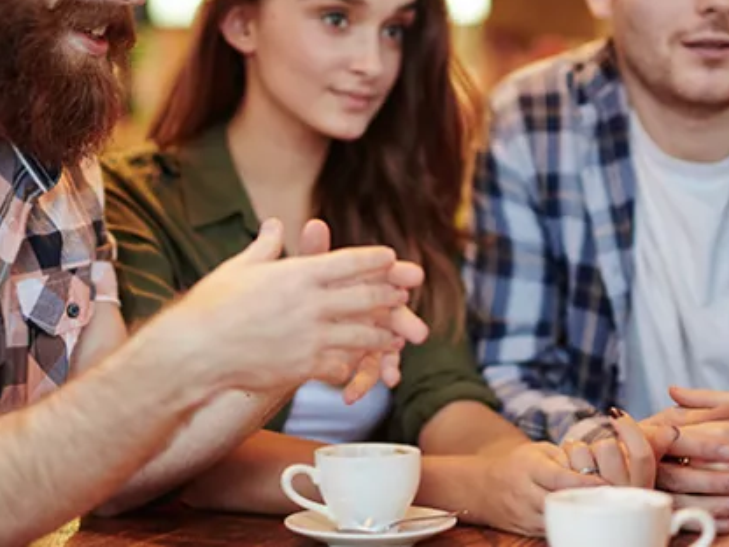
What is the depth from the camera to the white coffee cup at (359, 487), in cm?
152.5
